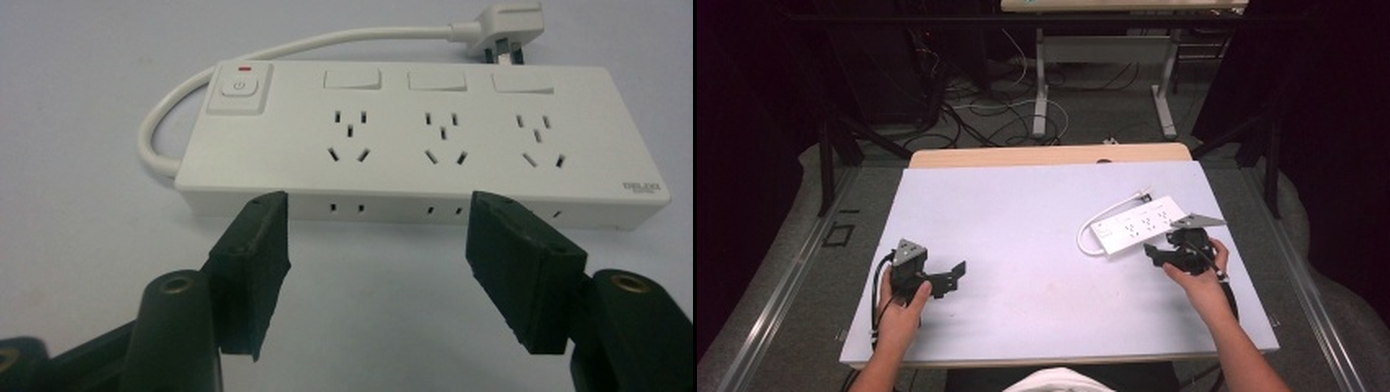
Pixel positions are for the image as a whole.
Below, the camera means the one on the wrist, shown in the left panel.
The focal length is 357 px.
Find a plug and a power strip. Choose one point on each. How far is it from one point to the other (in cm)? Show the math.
Plug: pixel (501, 26), depth ≈ 19.7 cm
Power strip: pixel (425, 137), depth ≈ 16.7 cm
Difference across the image ≈ 8.3 cm
Depth difference = 19.7 - 16.7 = 3.0 cm
Distance = √(difference across the image² + depth difference²) = √(8.3² + 3.0²) = 8.8 cm
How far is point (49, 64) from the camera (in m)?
0.241
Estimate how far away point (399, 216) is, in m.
0.166
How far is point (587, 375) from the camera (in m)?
0.064
